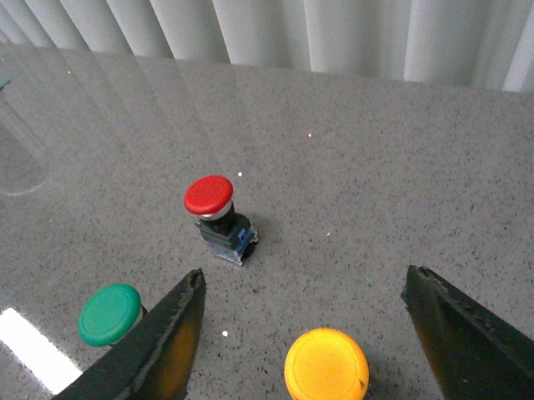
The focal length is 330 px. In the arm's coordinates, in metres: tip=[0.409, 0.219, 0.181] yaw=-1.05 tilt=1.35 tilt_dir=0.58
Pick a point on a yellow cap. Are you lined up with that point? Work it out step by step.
Yellow cap: at (327, 368)
Where the gripper would land if lowered vertically: (321, 373)
Error right in the image ≈ 0.003 m
Error up in the image ≈ 0.002 m
Image right, in the arm's axes = (cos(yaw), sin(yaw)) = (cos(-1.05), sin(-1.05)) = (0.498, -0.867)
Image up, in the arm's axes = (-sin(yaw), cos(yaw)) = (0.867, 0.498)
Move = error right × image right + error up × image up = 0.003 × (0.498, -0.867) + 0.002 × (0.867, 0.498) = (0.003, -0.002) m
Goal = tip + move = (0.409, 0.219) + (0.003, -0.002) = (0.412, 0.217) m
Distance to move = √(0.003² + (-0.002)²) = 0.004 m
Lined up (within 0.02 m)? 0.004 < 0.02, so yes
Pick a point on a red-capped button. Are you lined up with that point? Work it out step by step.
Red-capped button: at (209, 195)
Where the gripper would land if lowered vertically: (321, 373)
Error right in the image ≈ -0.071 m
Error up in the image ≈ 0.133 m
Image right, in the arm's axes = (cos(yaw), sin(yaw)) = (cos(-1.05), sin(-1.05)) = (0.498, -0.867)
Image up, in the arm's axes = (-sin(yaw), cos(yaw)) = (0.867, 0.498)
Move = error right × image right + error up × image up = -0.071 × (0.498, -0.867) + 0.133 × (0.867, 0.498) = (0.080, 0.128) m
Goal = tip + move = (0.409, 0.219) + (0.080, 0.128) = (0.489, 0.347) m
Distance to move = √(0.080² + 0.128²) = 0.151 m
Lined up (within 0.02 m)? 0.151 ≥ 0.02, so no
